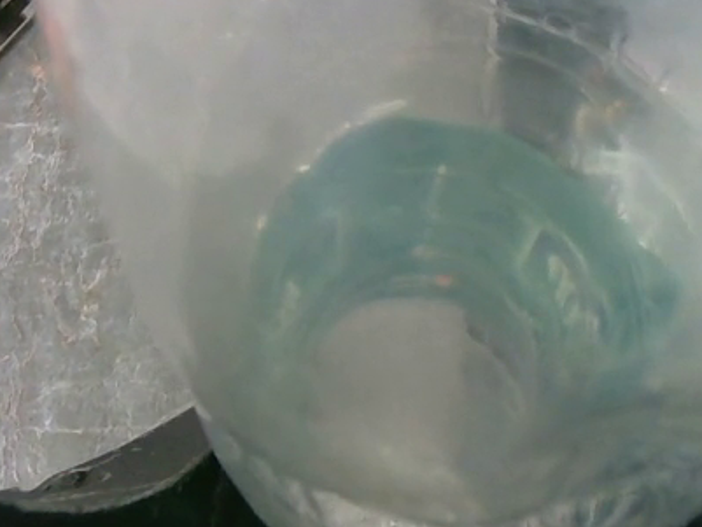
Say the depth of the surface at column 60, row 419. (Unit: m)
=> Roughly 0.435 m from the viewpoint.
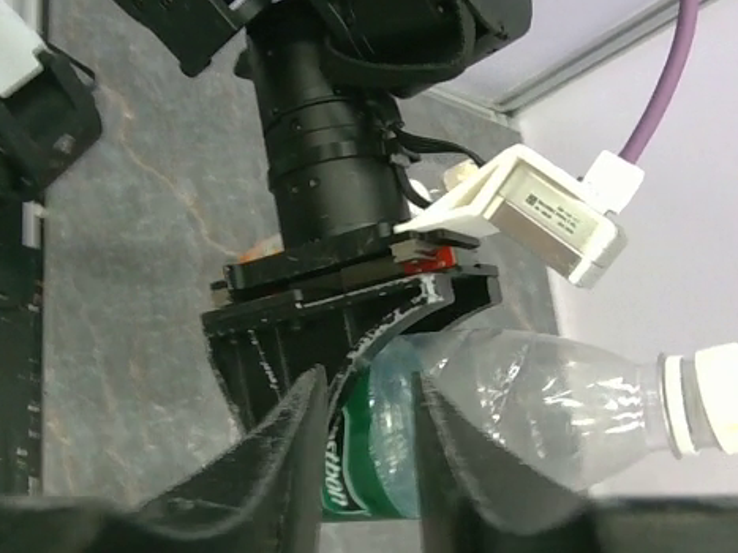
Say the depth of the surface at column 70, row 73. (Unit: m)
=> Roughly 0.382 m from the viewpoint.
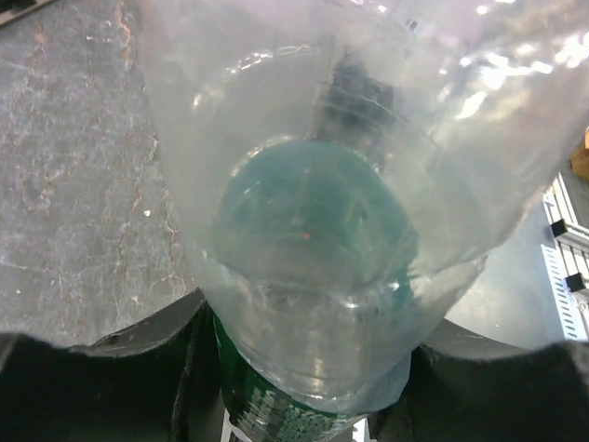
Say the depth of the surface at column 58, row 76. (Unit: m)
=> Roughly 0.455 m from the viewpoint.
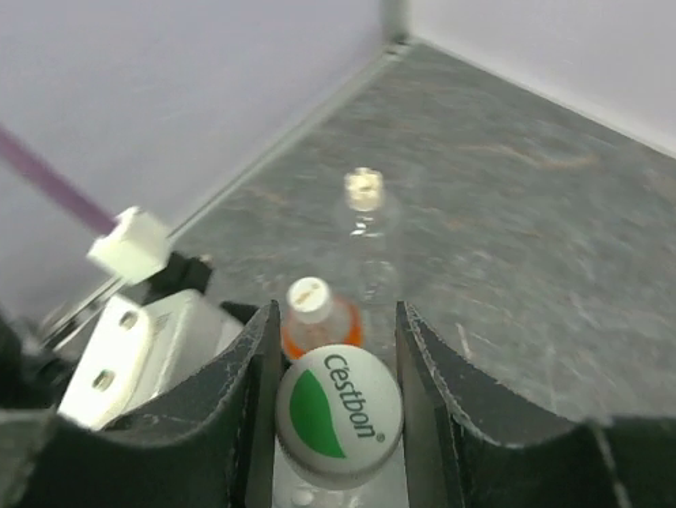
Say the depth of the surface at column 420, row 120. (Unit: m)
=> Roughly 0.774 m from the viewpoint.
